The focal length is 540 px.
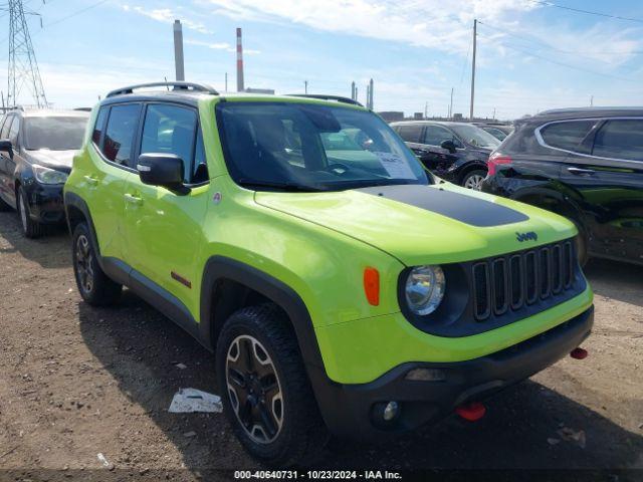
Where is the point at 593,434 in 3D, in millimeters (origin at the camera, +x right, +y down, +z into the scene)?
(1514, 1077, 2988)

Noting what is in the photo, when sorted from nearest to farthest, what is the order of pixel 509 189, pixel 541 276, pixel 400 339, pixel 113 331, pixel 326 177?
pixel 400 339 < pixel 541 276 < pixel 326 177 < pixel 113 331 < pixel 509 189

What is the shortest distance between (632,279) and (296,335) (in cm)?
494

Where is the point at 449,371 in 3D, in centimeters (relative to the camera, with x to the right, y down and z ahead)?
(50, 51, 209)

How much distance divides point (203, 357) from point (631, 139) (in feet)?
15.2

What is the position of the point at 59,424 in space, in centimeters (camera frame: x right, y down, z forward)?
(-150, 105, 307)

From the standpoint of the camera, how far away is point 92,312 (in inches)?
188

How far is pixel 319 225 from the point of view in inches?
91.7

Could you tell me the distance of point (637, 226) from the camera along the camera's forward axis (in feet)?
16.9

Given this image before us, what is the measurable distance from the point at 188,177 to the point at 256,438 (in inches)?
60.9

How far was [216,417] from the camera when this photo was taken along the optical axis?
3.13 metres

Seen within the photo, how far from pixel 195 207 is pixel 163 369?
4.45 ft

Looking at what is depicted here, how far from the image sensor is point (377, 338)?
6.80ft

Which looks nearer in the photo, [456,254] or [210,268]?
[456,254]

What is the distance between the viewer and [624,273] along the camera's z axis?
6051mm

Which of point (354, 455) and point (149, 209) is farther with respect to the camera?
point (149, 209)

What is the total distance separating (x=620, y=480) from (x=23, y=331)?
4277 millimetres

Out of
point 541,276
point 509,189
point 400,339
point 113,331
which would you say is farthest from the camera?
point 509,189

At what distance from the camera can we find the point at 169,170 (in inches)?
114

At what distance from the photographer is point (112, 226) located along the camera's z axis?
13.3 feet

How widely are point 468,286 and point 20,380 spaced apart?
302cm

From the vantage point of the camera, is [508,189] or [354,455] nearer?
[354,455]

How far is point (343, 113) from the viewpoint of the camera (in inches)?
148
